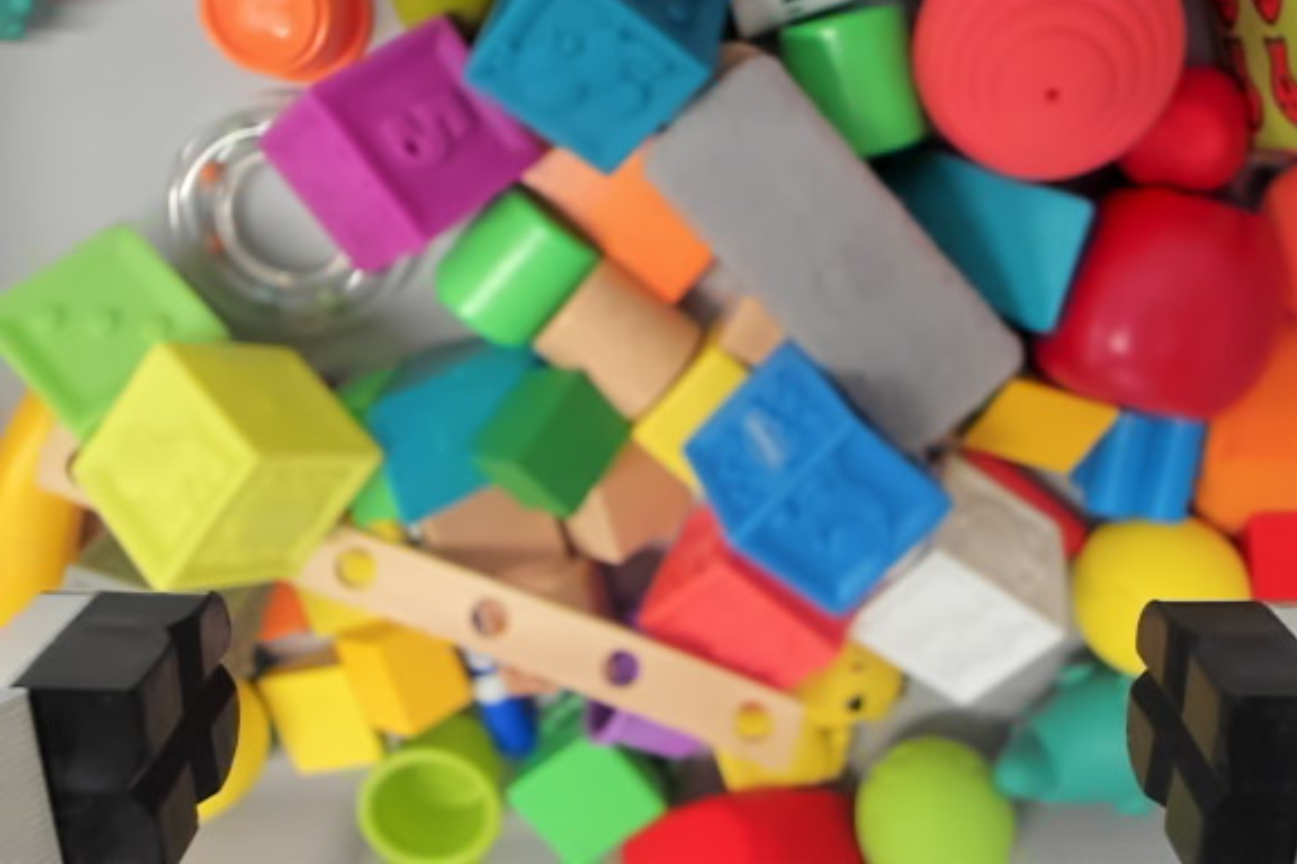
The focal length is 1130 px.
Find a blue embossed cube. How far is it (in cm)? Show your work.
Location: (813, 479)
Edge pixels: (722, 407), (891, 567)
Apparent size = sqrt((891 - 722)**2 + (567 - 407)**2) = 233 px
Actual size ~ 7.4 cm
Distance from the camera = focal length * actual size / apparent size = 1130 * 7.4 / 233 = 35.9 cm
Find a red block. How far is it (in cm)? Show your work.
Location: (737, 607)
Edge pixels: (663, 561), (807, 679)
Apparent size = sqrt((807 - 663)**2 + (679 - 561)**2) = 186 px
Actual size ~ 6.7 cm
Distance from the camera = focal length * actual size / apparent size = 1130 * 6.7 / 186 = 40.7 cm
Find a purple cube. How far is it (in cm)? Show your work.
Location: (405, 135)
Edge pixels: (343, 71), (461, 221)
Apparent size = sqrt((461 - 343)**2 + (221 - 71)**2) = 191 px
Actual size ~ 5.4 cm
Distance from the camera = focal length * actual size / apparent size = 1130 * 5.4 / 191 = 31.9 cm
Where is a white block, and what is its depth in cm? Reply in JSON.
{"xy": [970, 607], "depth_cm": 39.1}
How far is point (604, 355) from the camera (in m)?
0.39
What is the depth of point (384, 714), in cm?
43.4
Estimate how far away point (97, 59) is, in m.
0.39
